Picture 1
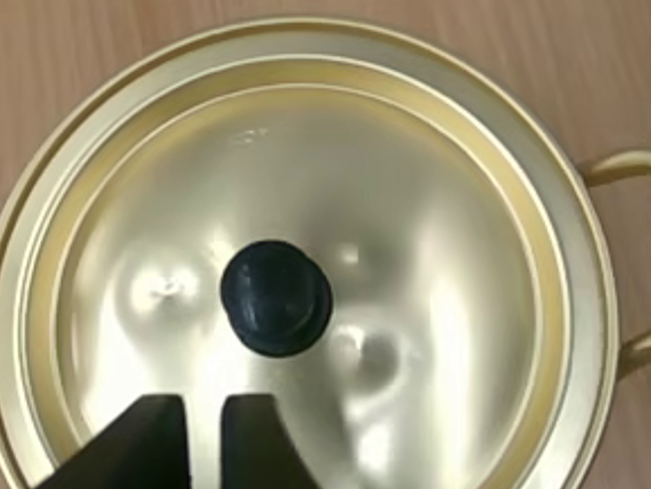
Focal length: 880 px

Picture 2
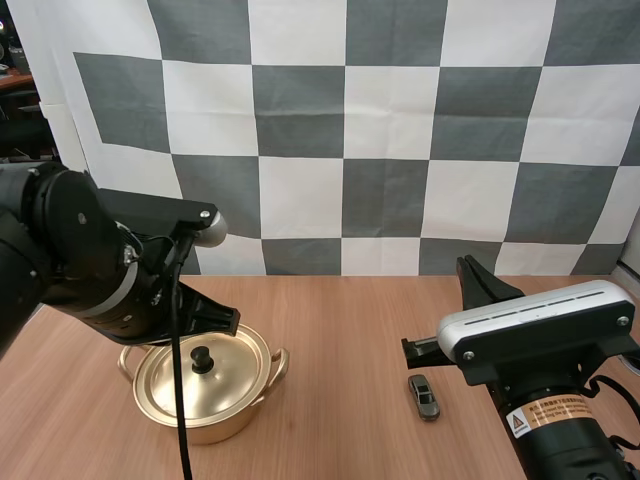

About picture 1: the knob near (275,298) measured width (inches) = 1.2
